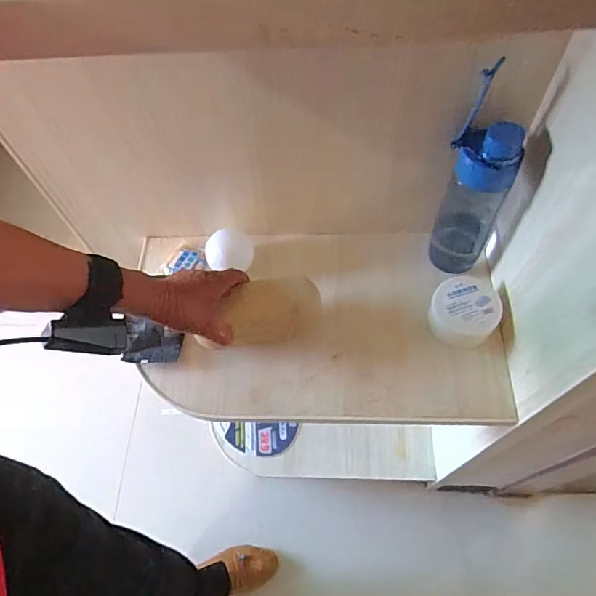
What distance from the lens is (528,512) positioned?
1.013 m

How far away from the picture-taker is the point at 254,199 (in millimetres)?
658

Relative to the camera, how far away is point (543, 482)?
1.011 metres

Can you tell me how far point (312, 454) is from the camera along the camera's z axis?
3.330ft

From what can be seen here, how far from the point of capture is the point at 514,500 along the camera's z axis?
103.1 cm

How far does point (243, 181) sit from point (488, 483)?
0.765 meters

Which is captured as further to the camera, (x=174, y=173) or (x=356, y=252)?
(x=356, y=252)

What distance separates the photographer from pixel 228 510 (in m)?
1.067

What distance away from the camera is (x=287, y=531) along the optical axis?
106.2cm

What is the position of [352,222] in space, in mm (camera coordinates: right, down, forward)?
(81, -111, 684)

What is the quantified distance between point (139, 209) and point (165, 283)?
0.198 m

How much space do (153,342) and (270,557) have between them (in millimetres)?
633

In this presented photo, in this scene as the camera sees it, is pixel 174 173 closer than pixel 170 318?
No

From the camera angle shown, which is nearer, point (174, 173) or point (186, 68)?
point (186, 68)

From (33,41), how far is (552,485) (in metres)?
1.179

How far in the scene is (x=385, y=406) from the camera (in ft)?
1.852

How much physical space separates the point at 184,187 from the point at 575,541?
1038 millimetres

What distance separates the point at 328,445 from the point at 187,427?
0.337 m

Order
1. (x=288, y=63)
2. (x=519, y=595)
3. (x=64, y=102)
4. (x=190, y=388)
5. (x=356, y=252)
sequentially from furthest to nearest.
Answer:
1. (x=519, y=595)
2. (x=356, y=252)
3. (x=190, y=388)
4. (x=64, y=102)
5. (x=288, y=63)

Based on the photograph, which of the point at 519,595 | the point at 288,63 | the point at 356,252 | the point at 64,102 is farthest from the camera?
the point at 519,595

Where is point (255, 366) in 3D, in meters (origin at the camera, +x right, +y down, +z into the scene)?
(-0.055, 0.089, 0.604)

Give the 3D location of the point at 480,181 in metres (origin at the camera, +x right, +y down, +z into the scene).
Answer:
(0.196, -0.125, 0.497)

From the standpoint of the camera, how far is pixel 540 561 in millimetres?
966
